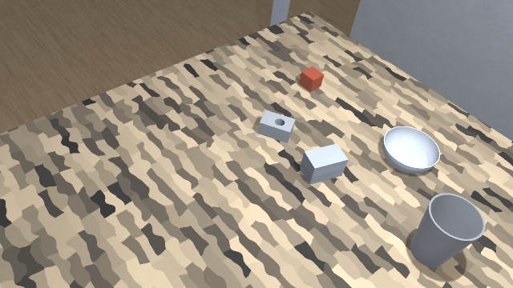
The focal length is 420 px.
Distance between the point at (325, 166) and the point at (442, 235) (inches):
8.8
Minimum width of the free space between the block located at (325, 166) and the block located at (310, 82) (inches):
7.9
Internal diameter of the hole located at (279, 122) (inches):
0.8
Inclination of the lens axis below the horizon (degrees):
47
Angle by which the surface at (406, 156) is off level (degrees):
0
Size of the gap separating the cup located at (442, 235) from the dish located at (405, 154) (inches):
4.8
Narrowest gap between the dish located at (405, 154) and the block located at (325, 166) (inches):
3.8
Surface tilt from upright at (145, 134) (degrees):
90
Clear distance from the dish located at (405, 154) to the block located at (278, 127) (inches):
7.0
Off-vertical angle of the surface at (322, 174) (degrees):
0
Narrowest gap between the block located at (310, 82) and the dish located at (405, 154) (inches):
7.7
